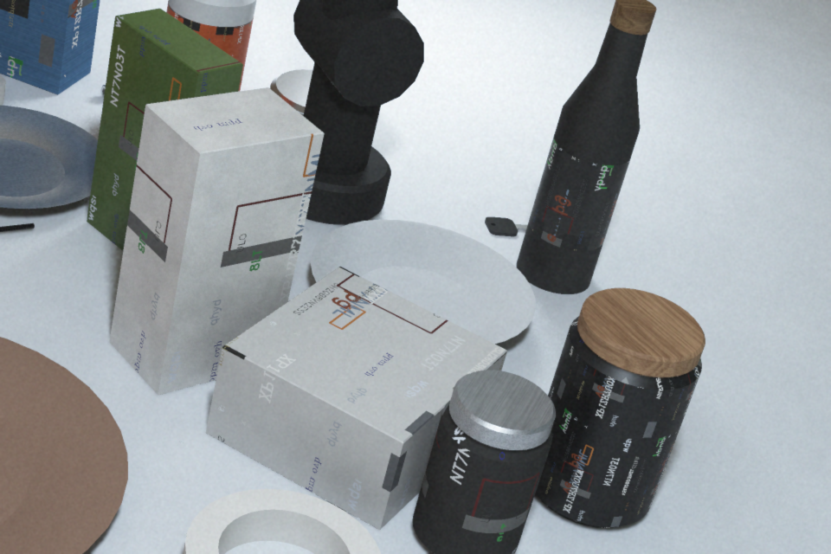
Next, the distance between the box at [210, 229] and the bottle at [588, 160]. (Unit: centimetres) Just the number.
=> 33.4
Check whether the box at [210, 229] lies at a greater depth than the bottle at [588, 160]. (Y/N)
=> N
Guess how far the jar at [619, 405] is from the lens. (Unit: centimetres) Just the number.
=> 102.7
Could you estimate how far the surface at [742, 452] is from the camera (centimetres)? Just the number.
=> 119.0
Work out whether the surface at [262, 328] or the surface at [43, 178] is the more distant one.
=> surface at [43, 178]
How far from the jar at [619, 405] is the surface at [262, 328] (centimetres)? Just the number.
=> 22.5
